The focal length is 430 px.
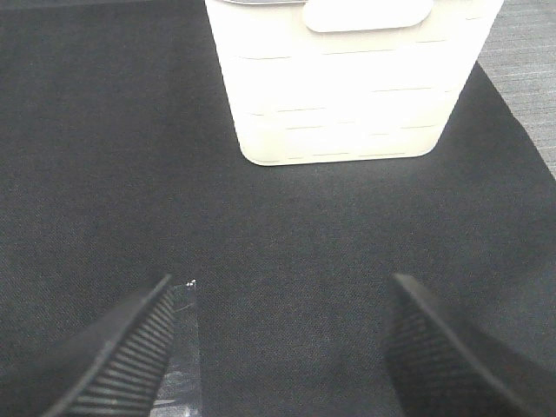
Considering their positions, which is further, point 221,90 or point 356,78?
point 221,90

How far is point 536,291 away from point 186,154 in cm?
35.5

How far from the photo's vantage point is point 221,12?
320 millimetres

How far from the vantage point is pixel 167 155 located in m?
0.471

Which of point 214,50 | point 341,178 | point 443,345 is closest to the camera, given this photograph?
point 443,345

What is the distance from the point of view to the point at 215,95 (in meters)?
0.531

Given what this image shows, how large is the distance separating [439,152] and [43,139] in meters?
0.436

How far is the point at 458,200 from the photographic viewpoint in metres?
0.426

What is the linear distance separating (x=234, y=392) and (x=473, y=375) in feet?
0.906

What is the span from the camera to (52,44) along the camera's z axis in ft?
1.984

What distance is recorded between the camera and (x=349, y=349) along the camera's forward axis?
13.39 inches

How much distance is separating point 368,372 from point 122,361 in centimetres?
27.8

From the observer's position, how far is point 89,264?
390 mm

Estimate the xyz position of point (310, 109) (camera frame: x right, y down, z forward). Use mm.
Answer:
(30, -76, 395)

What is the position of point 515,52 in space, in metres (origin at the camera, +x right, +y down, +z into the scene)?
(0.356, -0.211, 0.658)

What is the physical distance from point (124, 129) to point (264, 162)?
6.68 inches

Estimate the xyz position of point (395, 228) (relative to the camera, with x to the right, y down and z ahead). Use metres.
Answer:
(0.110, 0.033, 0.407)

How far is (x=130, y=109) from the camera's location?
1.705ft

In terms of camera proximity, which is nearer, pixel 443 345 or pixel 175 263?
pixel 443 345

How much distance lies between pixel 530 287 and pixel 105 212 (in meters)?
0.389

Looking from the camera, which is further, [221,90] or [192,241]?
[221,90]

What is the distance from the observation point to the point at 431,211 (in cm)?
41.9

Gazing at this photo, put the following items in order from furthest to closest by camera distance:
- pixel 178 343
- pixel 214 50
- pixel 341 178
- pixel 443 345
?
pixel 214 50, pixel 341 178, pixel 178 343, pixel 443 345
